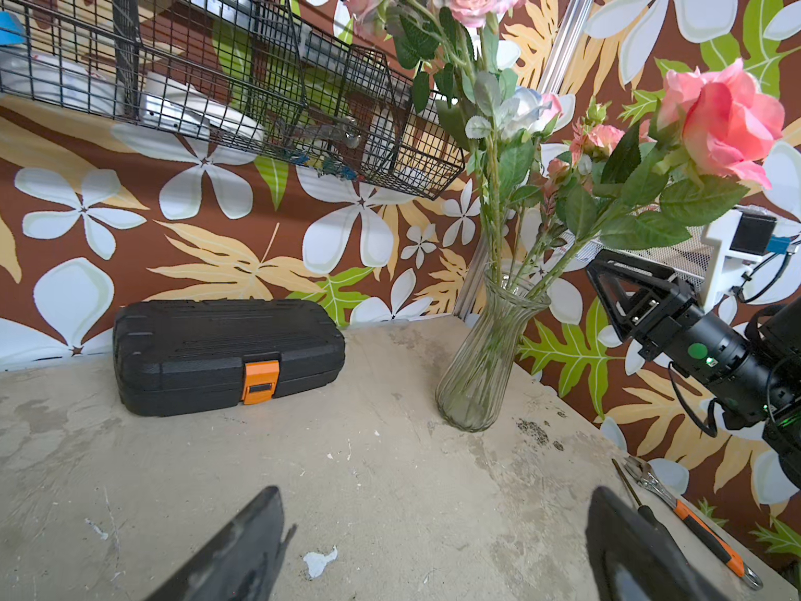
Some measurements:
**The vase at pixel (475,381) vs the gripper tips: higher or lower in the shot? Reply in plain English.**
In the shot, the vase at pixel (475,381) appears higher than the gripper tips.

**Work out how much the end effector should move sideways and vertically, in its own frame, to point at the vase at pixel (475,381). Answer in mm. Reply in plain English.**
In the tool frame, pointing the fingers straight at the vase at pixel (475,381) calls for a shift of 56 millimetres to the right and 224 millimetres down.

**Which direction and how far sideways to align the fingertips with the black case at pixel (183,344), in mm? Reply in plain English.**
To be in line with the black case at pixel (183,344), the fingertips should slide 274 millimetres to the left.

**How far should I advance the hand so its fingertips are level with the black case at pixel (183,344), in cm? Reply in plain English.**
Looking down the gripper's axis, the fingertips are behind the black case at pixel (183,344) by 26.1 centimetres.

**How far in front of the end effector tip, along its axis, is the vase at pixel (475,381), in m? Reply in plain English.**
The approach depth from the fingertips to the vase at pixel (475,381) is about 0.341 metres.

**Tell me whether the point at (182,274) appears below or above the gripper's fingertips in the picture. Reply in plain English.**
In the picture, the point at (182,274) is above the gripper's fingertips.

